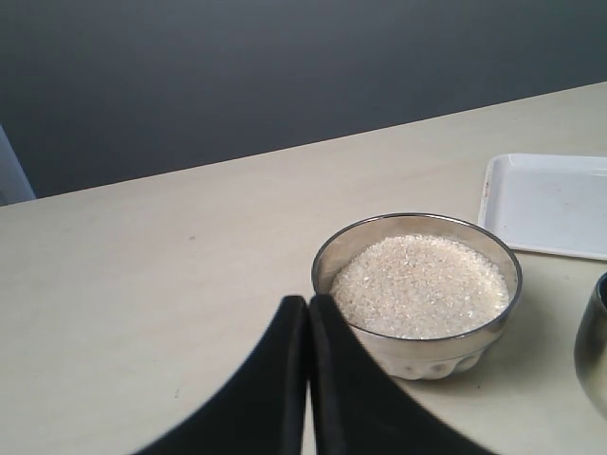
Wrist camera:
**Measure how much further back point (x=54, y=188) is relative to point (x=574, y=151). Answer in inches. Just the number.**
11.7

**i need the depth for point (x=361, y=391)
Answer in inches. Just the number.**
2.9

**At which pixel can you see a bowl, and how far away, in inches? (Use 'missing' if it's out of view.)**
(x=417, y=285), 14.5 inches

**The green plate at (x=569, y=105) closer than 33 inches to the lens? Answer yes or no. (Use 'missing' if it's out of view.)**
missing

